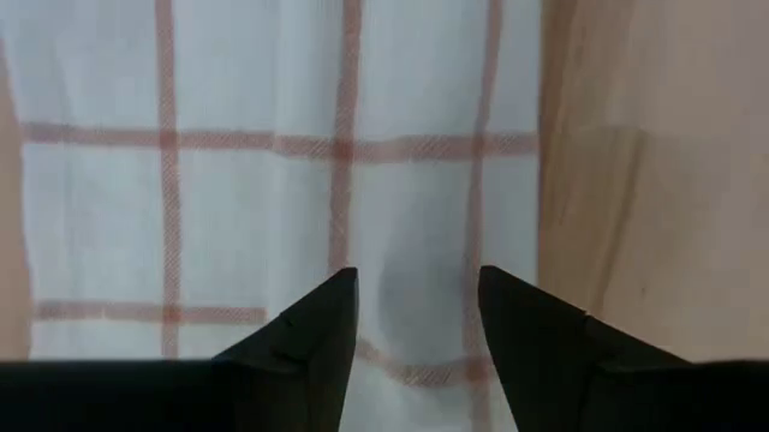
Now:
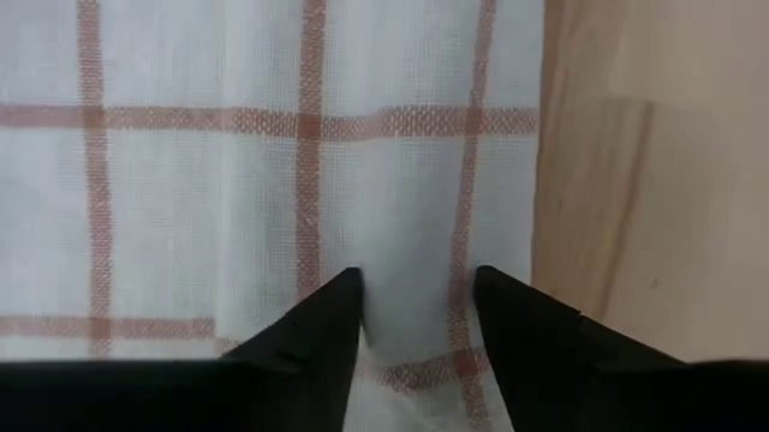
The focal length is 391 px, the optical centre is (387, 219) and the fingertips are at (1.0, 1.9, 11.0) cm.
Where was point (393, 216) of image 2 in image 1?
[410, 225]
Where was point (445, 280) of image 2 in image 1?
[455, 281]
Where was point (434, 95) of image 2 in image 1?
[445, 125]
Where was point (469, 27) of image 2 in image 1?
[474, 69]
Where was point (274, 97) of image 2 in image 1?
[314, 125]
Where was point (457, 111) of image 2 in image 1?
[464, 137]
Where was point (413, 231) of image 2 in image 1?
[428, 240]
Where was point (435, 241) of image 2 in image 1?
[446, 249]
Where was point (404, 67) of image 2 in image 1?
[421, 102]
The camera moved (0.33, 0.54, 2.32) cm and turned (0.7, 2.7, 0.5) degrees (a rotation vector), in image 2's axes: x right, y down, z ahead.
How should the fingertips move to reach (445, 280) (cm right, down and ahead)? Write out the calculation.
In image 1: (455, 281)
Lens distortion: small
With the camera's turn undone = (455, 281) rotated by (-0.7, -2.7, -0.5) degrees = (437, 285)
Parallax in x = 437 - 445 = -8 px, too small to triangulate
Estimated depth ~ 11.3 cm
Right of the camera = (x - centre x) * depth / focal length = (445 - 387) * 11.3 / 391 = 1.7 cm
Down from the camera = (y - centre y) * depth / focal length = (280 - 219) * 11.3 / 391 = 1.8 cm
Offset = (right, down, depth) - fingertips = (1.7, 1.8, 11.3) - (1.0, 1.9, 11.0) = (0.7, -0.1, 0.3) cm
Would the fingertips close on that exact spot? yes
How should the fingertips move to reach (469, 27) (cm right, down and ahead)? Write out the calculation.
In image 1: (474, 69)
Lens distortion: small
With the camera's turn undone = (474, 69) rotated by (-0.7, -2.7, -0.5) degrees = (453, 75)
Parallax in y = 75 - 27 = 48 px
Pixels from centre = 75 - 219 = -144 px
Depth = (focal length * move down - pixels from centre * move ahead) / parallax = (391 * 0.54 - (-144) * 2.32) / 48 = (211.14 - (-334.08)) / 48 = 545.22 / 48 = 11.4 cm
Right of the camera = (x - centre x) * depth / focal length = (469 - 387) * 11.4 / 391 = 2.4 cm
Down from the camera = (y - centre y) * depth / focal length = (27 - 219) * 11.4 / 391 = -5.6 cm
Offset = (right, down, depth) - fingertips = (2.4, -5.6, 11.4) - (1.0, 1.9, 11.0) = (1.4, -7.5, 0.4) cm
Would the fingertips close on that exact spot? no
